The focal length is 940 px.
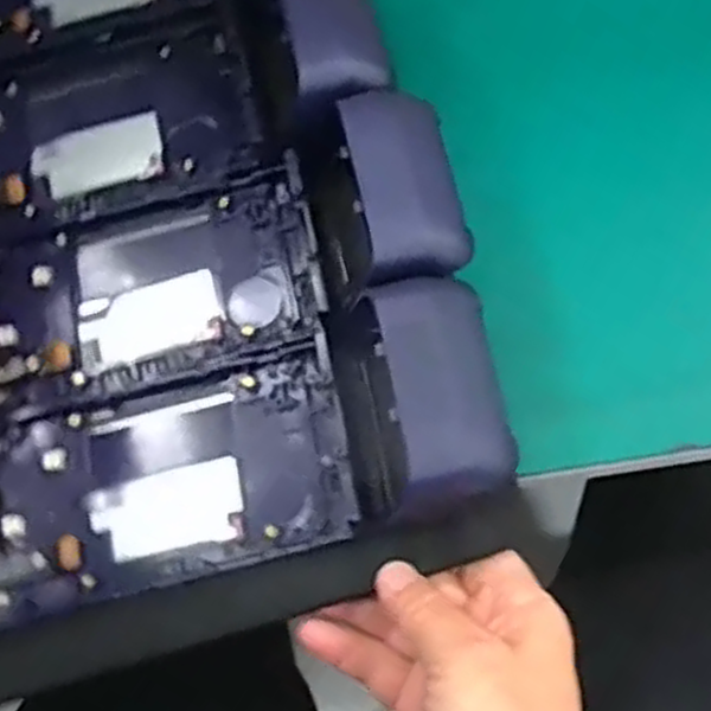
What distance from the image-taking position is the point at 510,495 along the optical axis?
0.346m

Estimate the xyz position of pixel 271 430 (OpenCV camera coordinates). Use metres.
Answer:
(-0.030, 0.030, 0.374)

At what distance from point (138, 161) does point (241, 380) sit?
117mm

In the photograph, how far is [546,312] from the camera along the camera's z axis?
1.305 ft

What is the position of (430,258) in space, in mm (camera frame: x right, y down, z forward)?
(30, -35, 348)

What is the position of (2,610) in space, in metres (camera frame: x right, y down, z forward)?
(-0.126, 0.095, 0.368)

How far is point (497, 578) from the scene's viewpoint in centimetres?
34.5

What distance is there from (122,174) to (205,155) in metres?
0.037

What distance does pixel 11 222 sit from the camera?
435mm

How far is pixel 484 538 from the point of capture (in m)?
0.349

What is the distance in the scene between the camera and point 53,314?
0.413 meters

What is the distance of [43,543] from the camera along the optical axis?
37.5 centimetres

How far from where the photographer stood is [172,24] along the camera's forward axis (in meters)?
0.461

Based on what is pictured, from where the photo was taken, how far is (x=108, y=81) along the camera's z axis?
46.1 centimetres

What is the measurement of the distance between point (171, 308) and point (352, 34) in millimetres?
135

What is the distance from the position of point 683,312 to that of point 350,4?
0.192 metres

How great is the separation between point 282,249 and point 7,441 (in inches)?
5.19

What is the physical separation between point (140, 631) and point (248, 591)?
0.137 feet
